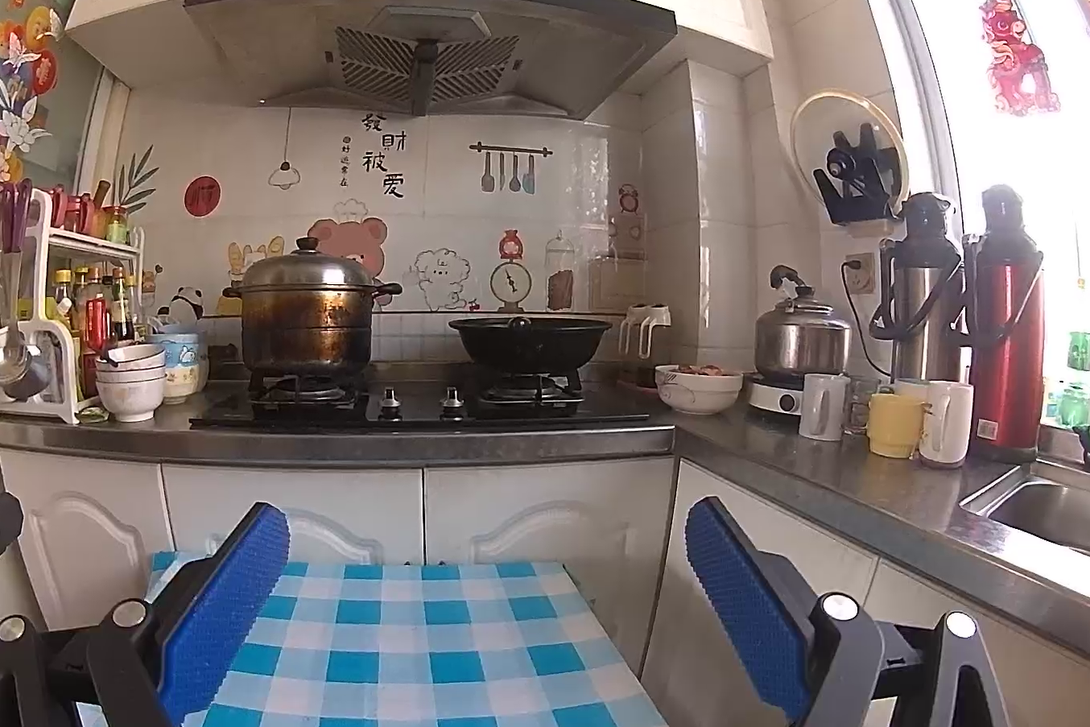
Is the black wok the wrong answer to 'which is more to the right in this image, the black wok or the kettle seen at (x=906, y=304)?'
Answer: Yes.
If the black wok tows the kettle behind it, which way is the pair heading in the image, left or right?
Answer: Left.
